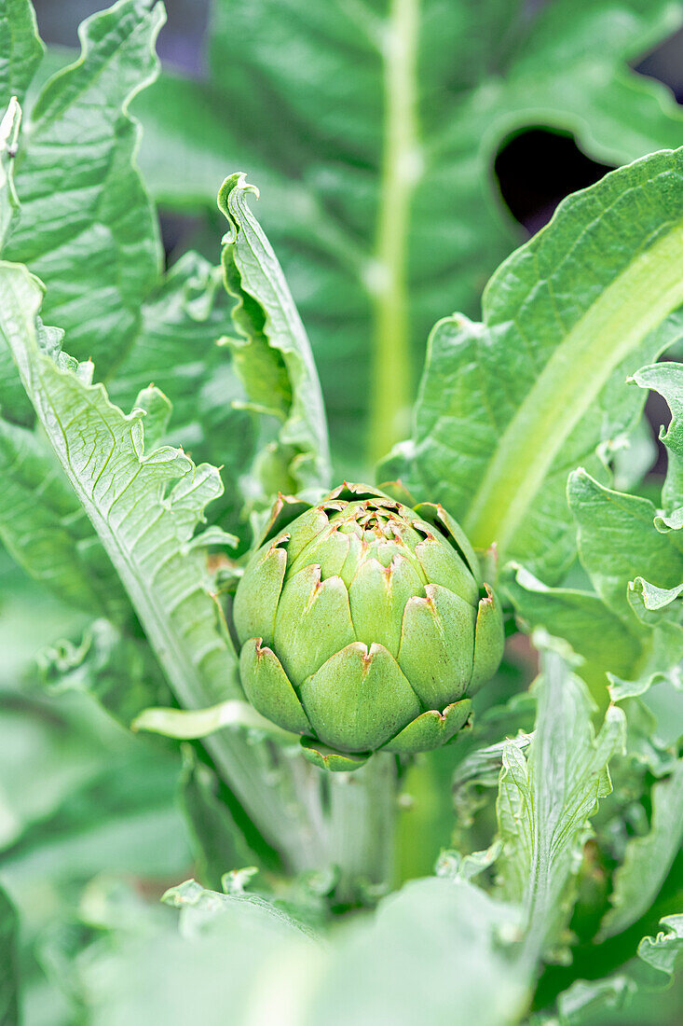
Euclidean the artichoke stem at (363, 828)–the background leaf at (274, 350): 187 millimetres
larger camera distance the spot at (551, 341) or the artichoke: the spot at (551, 341)
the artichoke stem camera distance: 580 millimetres
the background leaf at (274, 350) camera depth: 553 millimetres
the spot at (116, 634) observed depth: 597 millimetres
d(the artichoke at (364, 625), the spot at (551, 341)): 145 millimetres
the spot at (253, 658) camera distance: 493 millimetres
